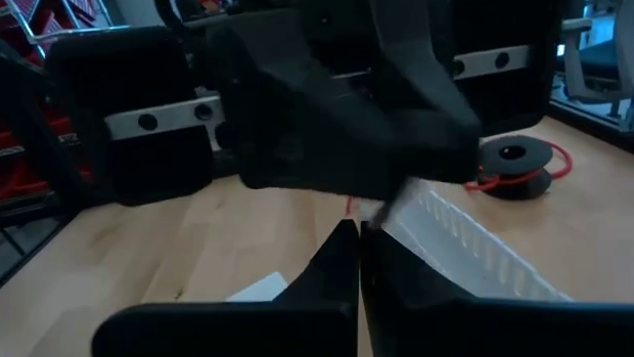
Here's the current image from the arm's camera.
| point (x=94, y=129) distance to camera (inches) | 4.6 |
| deeper of point (x=443, y=148) and point (x=243, y=227) | point (x=243, y=227) |
| point (x=487, y=188) distance from lens (inches) | 13.3 |
| camera range to point (x=556, y=159) (inches) | 14.4 |
| point (x=600, y=232) depth value (inches) | 10.4 |
